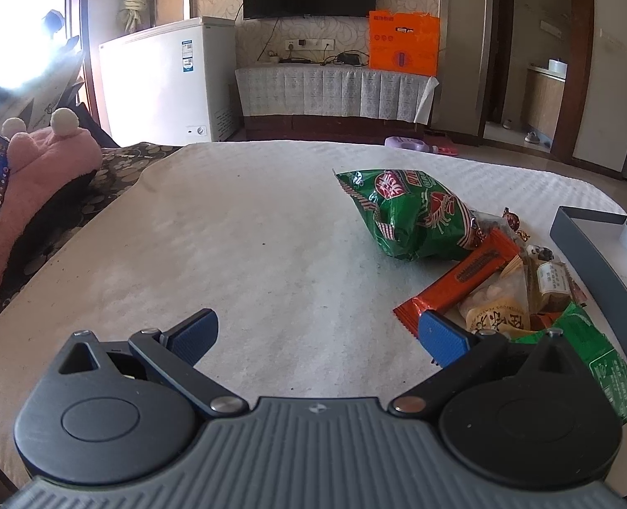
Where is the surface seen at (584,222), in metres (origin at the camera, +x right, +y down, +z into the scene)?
(0.364, -0.038, 0.293)

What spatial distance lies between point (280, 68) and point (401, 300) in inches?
71.63

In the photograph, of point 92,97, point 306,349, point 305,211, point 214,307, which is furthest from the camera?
point 92,97

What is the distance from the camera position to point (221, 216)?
1.131 feet

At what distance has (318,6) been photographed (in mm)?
1607

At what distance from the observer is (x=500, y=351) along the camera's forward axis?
3.21 inches

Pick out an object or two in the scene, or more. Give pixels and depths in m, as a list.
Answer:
- orange bar [465,279]: 0.224 m

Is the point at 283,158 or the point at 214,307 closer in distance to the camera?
the point at 214,307

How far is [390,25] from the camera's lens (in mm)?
1361

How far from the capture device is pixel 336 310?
0.772ft

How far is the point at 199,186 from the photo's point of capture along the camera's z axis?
0.408m

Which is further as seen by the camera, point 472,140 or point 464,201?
point 472,140

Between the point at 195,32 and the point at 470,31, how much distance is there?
1.842 m

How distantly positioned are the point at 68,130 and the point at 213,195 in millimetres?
284

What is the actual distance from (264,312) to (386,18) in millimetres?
1817

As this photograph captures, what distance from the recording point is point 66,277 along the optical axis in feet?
0.831

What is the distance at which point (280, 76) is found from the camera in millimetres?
1650

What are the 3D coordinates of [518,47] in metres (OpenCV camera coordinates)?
(2.334, -2.332, 2.323)
